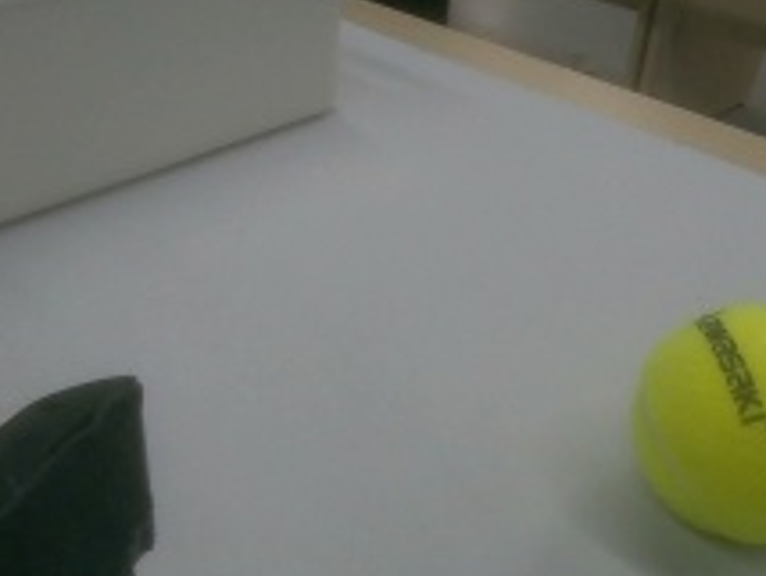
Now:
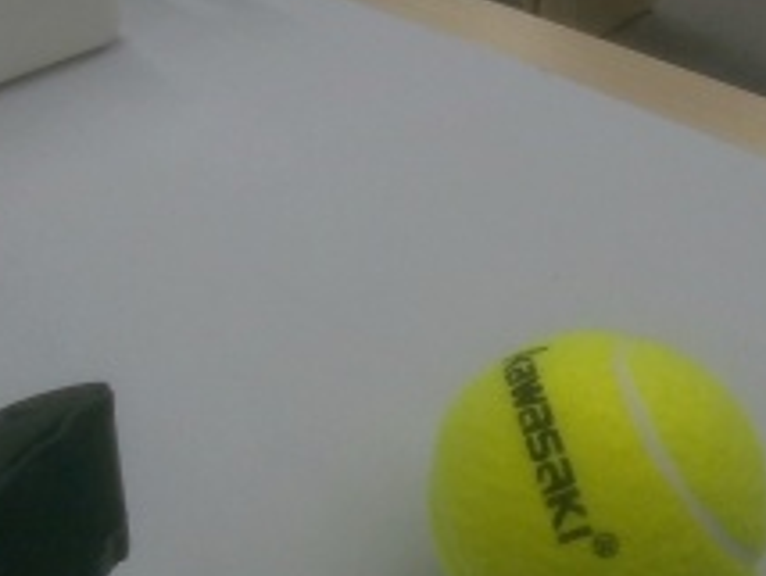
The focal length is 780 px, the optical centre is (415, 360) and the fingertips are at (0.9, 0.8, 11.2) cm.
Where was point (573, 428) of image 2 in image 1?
[752, 352]
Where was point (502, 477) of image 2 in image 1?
[702, 384]
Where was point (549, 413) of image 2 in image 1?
[734, 344]
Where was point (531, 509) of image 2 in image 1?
[723, 403]
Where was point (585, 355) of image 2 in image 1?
[756, 311]
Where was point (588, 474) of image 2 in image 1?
[763, 379]
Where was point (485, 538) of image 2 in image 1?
[686, 427]
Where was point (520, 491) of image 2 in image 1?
[715, 392]
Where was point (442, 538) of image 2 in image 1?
[647, 436]
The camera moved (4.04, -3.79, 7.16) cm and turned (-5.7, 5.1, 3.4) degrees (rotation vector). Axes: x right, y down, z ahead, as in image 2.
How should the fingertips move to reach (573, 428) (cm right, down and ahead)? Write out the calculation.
In image 1: (752, 352)
Lens distortion: small
Without the rotation = (752, 352) rotated by (5.7, -5.1, -3.4) degrees = (671, 258)
Shift in y = 258 - 428 = -170 px
Pixels from centre = 258 - 360 = -102 px
Depth = (focal length * move down - pixels from centre * move ahead) / shift = (780 * (-3.79) - (-102) * 7.16) / (-170) = (-2956.2 - (-730.32)) / (-170) = -2225.88 / (-170) = 13.1 cm
Right of the camera = (x - centre x) * depth / focal length = (573 - 415) * 13.1 / 780 = 2.7 cm
Down from the camera = (y - centre y) * depth / focal length = (428 - 360) * 13.1 / 780 = 1.1 cm
From the fingertips = (right, down, depth) - fingertips = (2.7, 1.1, 13.1) - (0.9, 0.8, 11.2) = (1.8, 0.3, 1.9) cm
Would the fingertips close on that exact spot? no
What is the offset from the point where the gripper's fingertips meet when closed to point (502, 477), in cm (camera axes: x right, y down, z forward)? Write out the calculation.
In image 1: (702, 384)
Lens distortion: small
Without the rotation = (702, 384) rotated by (5.7, -5.1, -3.4) degrees = (625, 292)
Shift in y = 292 - 477 = -185 px
Pixels from centre = 292 - 360 = -68 px
Depth = (focal length * move down - pixels from centre * move ahead) / shift = (780 * (-3.79) - (-68) * 7.16) / (-185) = (-2956.2 - (-486.88)) / (-185) = -2469.32 / (-185) = 13.3 cm
Right of the camera = (x - centre x) * depth / focal length = (502 - 415) * 13.3 / 780 = 1.5 cm
Down from the camera = (y - centre y) * depth / focal length = (477 - 360) * 13.3 / 780 = 2.0 cm
From the fingertips = (right, down, depth) - fingertips = (1.5, 2.0, 13.3) - (0.9, 0.8, 11.2) = (0.6, 1.2, 2.1) cm
Would the fingertips close on that exact spot? no
